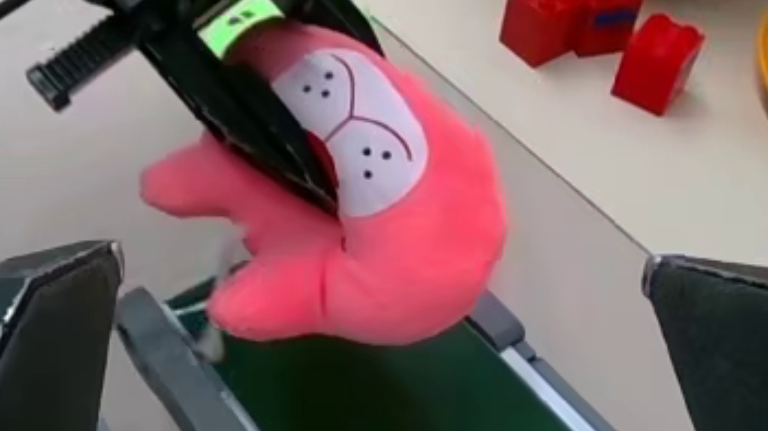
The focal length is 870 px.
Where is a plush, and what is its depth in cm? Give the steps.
Position in the image: (386, 270)
Endpoints: (240, 336), (419, 82)
Size in the image = sqrt((419 - 240)^2 + (336 - 82)^2) = 311 px
True size: about 8.6 cm
Distance from the camera = focal length * true size / size in the image = 870 * 8.6 / 311 = 24.1 cm
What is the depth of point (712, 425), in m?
0.089
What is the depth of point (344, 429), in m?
0.268
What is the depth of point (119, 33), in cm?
24.2
